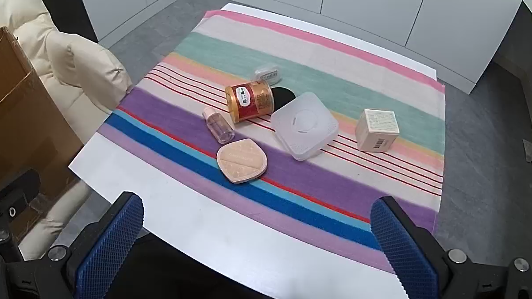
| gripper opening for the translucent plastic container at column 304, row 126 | 8 cm. |
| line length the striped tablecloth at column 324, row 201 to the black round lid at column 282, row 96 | 19 cm. |
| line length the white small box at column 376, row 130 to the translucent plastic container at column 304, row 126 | 11 cm. |
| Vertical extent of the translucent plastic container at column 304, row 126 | 4 cm. |
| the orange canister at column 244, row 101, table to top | 5 cm. |
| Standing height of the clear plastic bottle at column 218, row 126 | 2 cm. |
